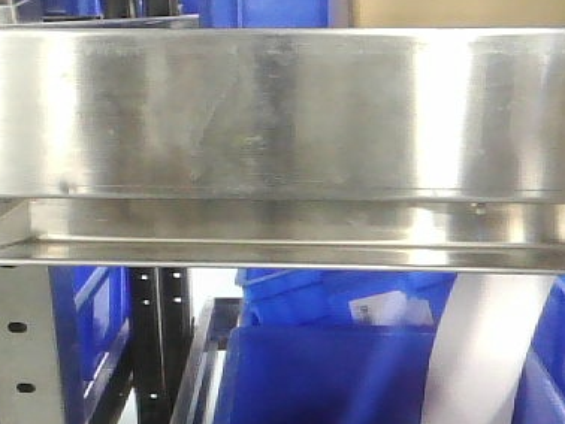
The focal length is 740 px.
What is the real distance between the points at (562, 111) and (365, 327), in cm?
68.0
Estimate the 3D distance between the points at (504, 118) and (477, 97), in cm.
1.4
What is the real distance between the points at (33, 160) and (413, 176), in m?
0.16
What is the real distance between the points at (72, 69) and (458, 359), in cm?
69.9
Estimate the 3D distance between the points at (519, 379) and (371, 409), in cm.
18.8
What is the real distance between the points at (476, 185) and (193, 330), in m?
1.02
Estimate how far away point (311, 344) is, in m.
0.92
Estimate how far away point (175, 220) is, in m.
0.34
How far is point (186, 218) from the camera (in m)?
0.34
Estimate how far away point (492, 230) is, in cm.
33.3
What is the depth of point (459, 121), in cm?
29.2
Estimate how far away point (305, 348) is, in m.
0.92
